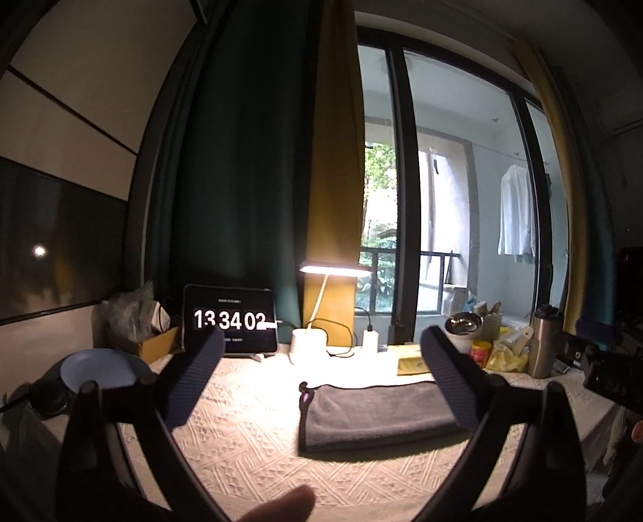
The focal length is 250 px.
Point to the cream patterned tablecloth, then give the depth in m. Not visible? Then just say "NOT_FOUND". Answer: (248, 445), 0.256 m
Depth check: which is nearer the camera, the spot at pixel (304, 125) or the spot at pixel (423, 416)? Answer: the spot at pixel (423, 416)
